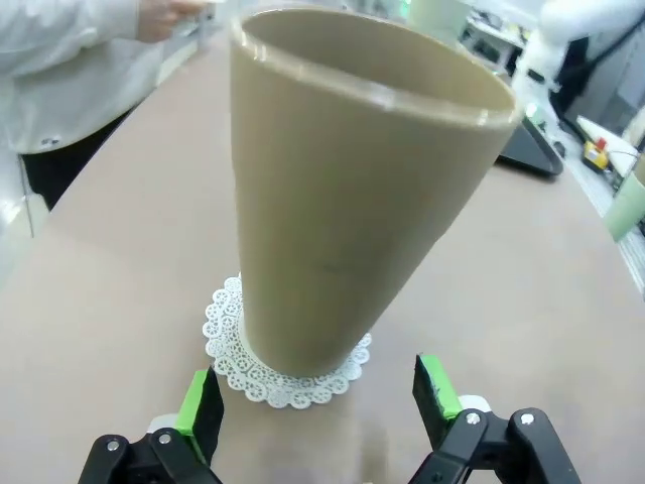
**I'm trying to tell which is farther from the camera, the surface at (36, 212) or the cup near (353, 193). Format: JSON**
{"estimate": "surface at (36, 212)"}

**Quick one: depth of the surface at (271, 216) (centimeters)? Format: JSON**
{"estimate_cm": 10.4}

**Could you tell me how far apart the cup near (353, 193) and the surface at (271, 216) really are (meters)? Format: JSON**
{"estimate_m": 0.028}

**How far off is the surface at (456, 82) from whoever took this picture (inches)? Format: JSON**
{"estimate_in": 4.8}

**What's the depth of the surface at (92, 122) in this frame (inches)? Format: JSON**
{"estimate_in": 17.6}

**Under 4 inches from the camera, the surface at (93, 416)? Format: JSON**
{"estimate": false}

